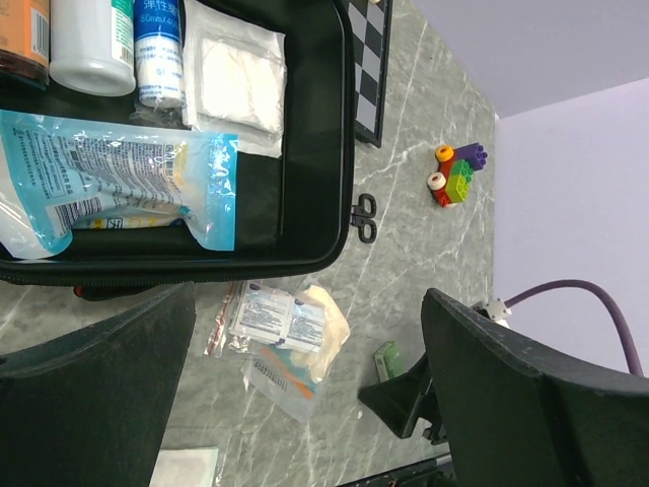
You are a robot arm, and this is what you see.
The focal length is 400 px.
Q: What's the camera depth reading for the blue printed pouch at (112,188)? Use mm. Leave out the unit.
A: 238
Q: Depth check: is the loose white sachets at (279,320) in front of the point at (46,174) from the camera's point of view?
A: Nope.
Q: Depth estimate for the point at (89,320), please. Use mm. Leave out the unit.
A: 266
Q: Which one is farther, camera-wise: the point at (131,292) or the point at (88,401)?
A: point at (131,292)
